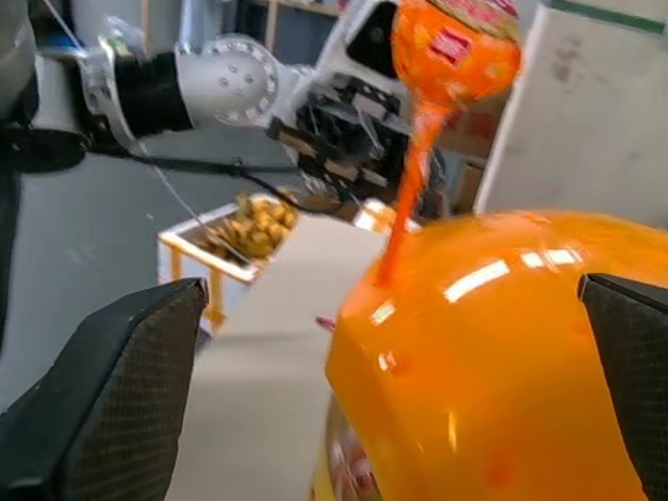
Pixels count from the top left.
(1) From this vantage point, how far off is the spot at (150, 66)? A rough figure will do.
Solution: 0.39 metres, roughly.
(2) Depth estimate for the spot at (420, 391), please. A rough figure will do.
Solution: 0.11 metres.
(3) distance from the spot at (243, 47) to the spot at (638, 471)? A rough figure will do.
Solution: My estimate is 0.37 metres.
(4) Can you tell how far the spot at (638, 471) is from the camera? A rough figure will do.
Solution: Roughly 0.08 metres from the viewpoint.
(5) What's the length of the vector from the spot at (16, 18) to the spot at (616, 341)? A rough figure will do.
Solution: My estimate is 0.33 metres.
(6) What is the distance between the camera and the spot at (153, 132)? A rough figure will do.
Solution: Depth: 0.41 metres.
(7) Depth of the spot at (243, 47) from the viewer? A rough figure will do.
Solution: Somewhere near 0.39 metres.
